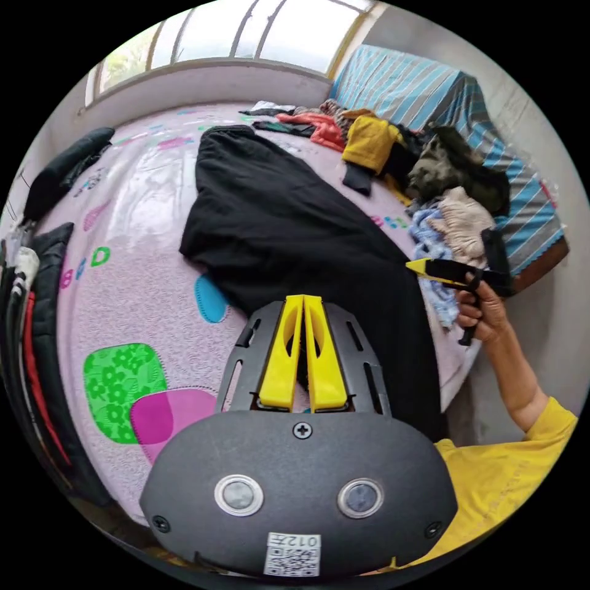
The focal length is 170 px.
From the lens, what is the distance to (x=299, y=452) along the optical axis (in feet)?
0.13

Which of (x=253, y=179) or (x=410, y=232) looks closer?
(x=253, y=179)

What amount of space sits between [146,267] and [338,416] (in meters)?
0.25

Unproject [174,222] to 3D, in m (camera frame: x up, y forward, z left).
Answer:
(0.117, 0.209, 0.184)

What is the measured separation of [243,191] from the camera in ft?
0.77

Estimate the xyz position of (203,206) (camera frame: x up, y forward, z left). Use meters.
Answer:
(0.133, 0.204, 0.131)

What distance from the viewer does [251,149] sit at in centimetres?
29.5

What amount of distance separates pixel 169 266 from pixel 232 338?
4.94 inches

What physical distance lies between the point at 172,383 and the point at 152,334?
5.7 cm

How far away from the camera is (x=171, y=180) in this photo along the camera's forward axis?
0.811ft

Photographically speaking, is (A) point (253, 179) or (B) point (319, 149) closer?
(A) point (253, 179)

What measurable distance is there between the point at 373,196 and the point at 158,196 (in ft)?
1.69

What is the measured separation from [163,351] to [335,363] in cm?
17.0

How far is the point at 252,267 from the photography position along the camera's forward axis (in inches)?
7.77

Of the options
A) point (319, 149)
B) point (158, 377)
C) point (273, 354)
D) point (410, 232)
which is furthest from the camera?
point (319, 149)

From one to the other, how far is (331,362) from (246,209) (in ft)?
0.76

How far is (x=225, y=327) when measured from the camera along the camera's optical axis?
0.559ft

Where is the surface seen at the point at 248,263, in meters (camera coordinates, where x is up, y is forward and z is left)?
(0.043, 0.196, 0.056)

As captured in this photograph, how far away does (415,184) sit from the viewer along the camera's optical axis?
389 millimetres

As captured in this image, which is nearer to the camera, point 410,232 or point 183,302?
point 183,302

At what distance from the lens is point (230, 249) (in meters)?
0.20

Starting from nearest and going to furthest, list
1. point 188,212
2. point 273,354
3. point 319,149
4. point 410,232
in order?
point 273,354, point 188,212, point 410,232, point 319,149

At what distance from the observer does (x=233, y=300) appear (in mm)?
186
